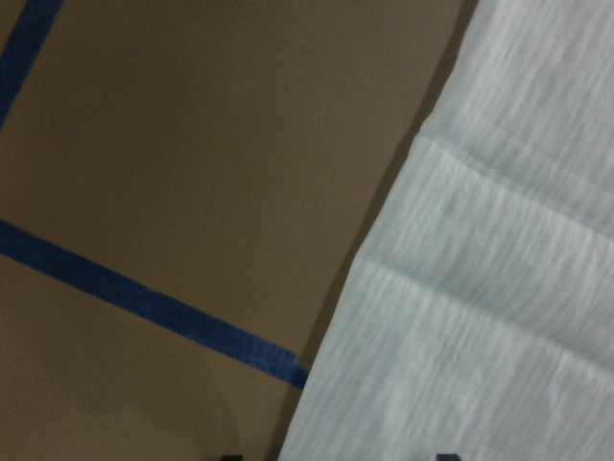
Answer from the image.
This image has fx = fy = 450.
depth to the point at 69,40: 13.7 centimeters
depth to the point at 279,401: 14.7 centimeters
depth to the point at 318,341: 14.8 centimeters
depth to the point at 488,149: 14.8 centimeters
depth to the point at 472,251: 14.8 centimeters
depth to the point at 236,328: 14.5 centimeters
